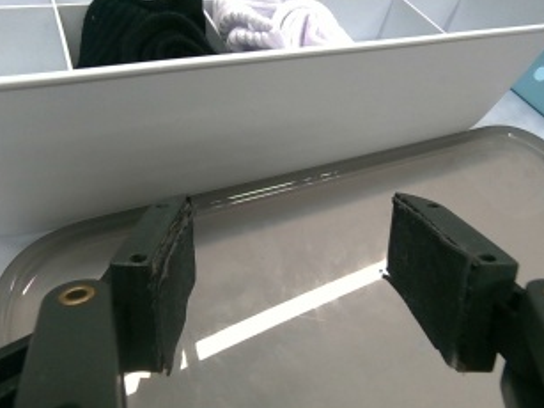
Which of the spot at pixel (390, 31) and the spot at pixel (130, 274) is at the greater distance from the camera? The spot at pixel (390, 31).
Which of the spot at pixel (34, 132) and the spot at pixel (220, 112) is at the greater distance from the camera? The spot at pixel (220, 112).
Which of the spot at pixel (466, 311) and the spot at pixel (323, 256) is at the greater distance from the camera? The spot at pixel (323, 256).
